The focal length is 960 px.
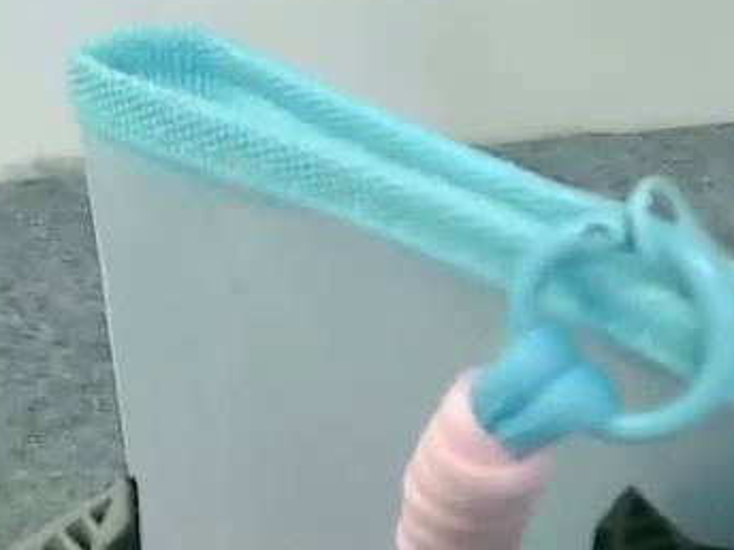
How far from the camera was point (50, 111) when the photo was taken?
1.406 feet

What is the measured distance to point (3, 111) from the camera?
42.1 cm

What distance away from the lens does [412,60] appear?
1.565 feet

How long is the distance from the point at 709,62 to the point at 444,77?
13.6 cm

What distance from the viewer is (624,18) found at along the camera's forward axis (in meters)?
0.50

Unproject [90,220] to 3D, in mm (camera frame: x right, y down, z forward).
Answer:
(-110, -22, 377)

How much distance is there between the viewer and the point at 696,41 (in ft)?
1.69

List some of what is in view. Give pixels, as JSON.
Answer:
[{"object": "pink bead", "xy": [453, 506]}]

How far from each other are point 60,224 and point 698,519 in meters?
0.30

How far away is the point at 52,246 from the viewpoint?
36.5cm

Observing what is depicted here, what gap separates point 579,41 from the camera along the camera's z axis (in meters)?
0.50

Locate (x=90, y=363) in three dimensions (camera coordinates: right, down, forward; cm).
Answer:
(-9.7, 3.1, 33.0)

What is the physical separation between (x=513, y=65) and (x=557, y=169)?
0.08 meters

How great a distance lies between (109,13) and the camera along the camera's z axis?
0.43m
